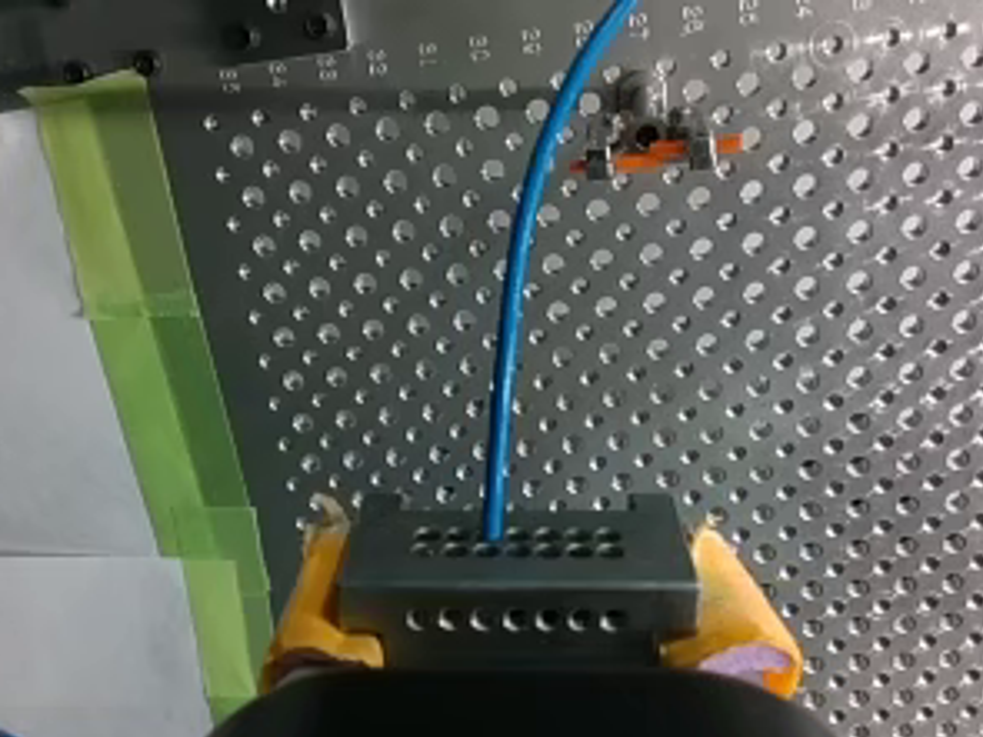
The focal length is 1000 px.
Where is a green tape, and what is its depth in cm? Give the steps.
Location: (148, 335)
Edges: (113, 406), (216, 377)
Apparent size = √((216 - 113)² + (406 - 377)²) = 107 px
Real size ≈ 5.1 cm
Distance from the camera = focal length · real size / apparent size = 1000 · 5.1 / 107 = 47.7 cm
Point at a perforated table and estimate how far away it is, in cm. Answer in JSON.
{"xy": [958, 415], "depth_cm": 42.1}
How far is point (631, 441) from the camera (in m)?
0.437
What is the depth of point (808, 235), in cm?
39.8
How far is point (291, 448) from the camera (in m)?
0.456
